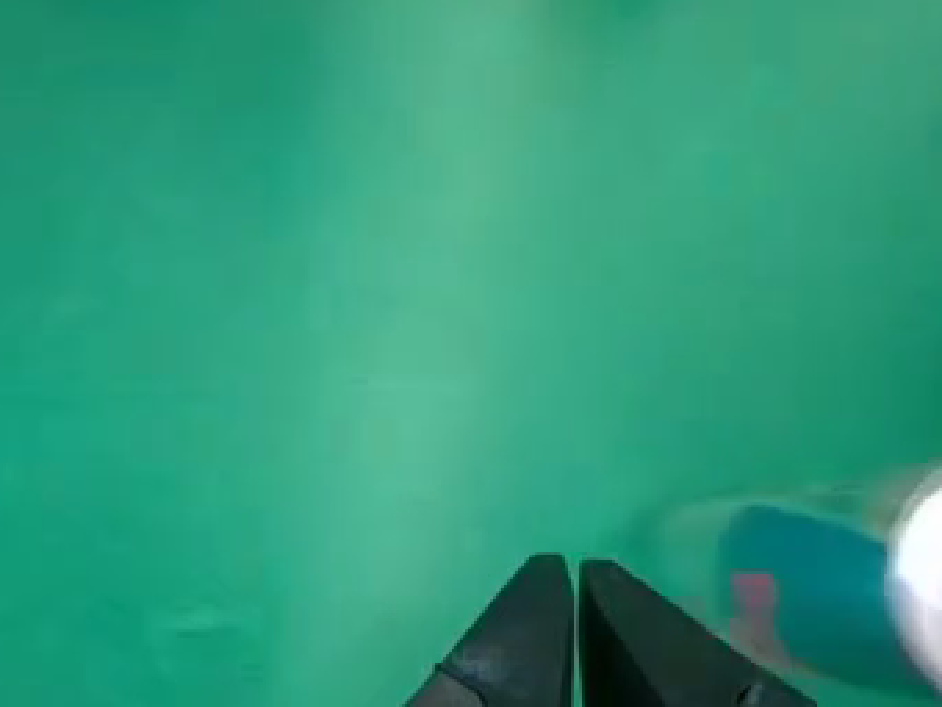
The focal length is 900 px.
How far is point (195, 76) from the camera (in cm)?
28.1
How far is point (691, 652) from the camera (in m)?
0.078
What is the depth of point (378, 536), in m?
0.280
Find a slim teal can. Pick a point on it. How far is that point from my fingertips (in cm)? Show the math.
Where the fingertips would meet: pixel (576, 595), depth ≈ 11.0 cm
Slim teal can: pixel (923, 583), depth ≈ 17.6 cm
Ahead = object depth − fingertip depth = 17.6 − 11.0 = 6.6 cm
Right of the fingertips ≈ 7.5 cm
Down from the fingertips ≈ 1.0 cm
Total distance = √(ahead² + right² + down²) = √(6.6² + 7.5² + 1.0²) = 10.0 cm
